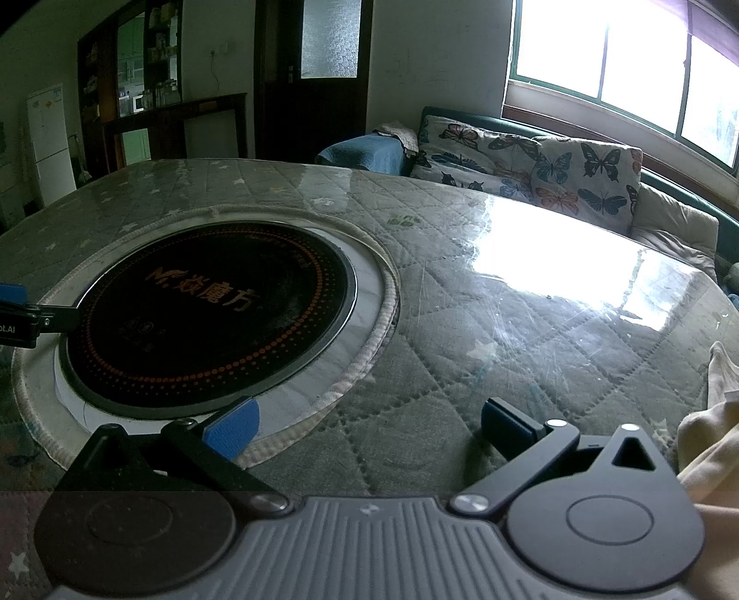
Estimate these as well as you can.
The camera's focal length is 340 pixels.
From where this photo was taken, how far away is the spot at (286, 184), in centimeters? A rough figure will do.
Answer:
41
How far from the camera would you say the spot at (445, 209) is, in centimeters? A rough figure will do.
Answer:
37
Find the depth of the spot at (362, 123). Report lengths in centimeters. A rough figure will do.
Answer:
183
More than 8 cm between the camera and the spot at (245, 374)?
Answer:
Yes
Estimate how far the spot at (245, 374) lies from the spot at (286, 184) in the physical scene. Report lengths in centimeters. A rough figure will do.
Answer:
32
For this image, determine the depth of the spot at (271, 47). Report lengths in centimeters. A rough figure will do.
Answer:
178
